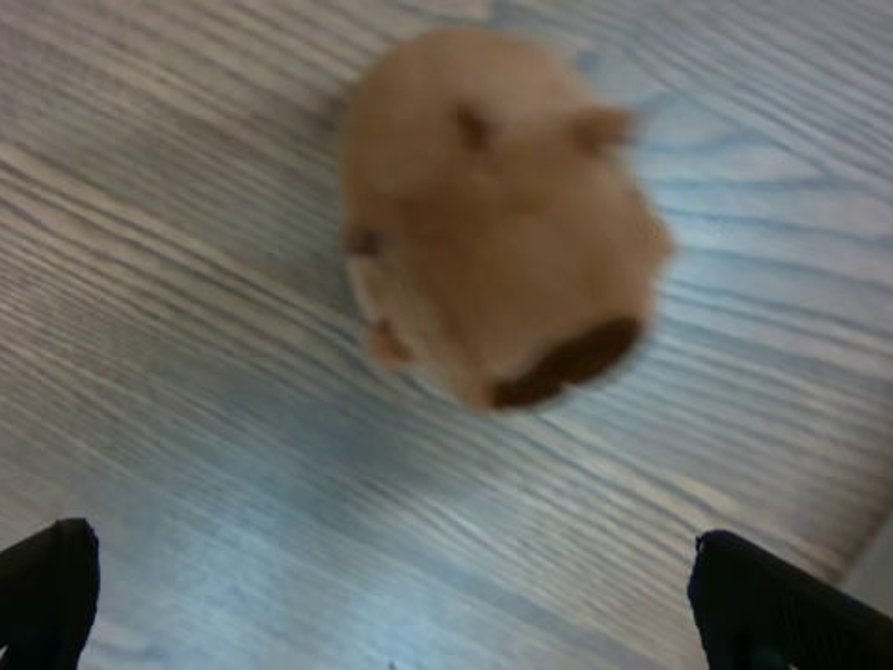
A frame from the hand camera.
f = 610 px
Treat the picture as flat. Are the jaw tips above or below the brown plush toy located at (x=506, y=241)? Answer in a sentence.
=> In the picture, the jaw tips are below the brown plush toy located at (x=506, y=241).
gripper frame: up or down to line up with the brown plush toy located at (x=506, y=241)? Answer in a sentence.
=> To aim directly at the brown plush toy located at (x=506, y=241), the end effector must shift, in its own frame, up.
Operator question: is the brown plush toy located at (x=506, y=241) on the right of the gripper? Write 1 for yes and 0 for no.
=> 1
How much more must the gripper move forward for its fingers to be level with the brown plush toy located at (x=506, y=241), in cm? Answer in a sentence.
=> In the gripper's forward direction, the gap from the tips to the brown plush toy located at (x=506, y=241) measures 4.3 cm.
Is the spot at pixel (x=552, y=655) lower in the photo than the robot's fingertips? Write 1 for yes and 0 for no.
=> 1.
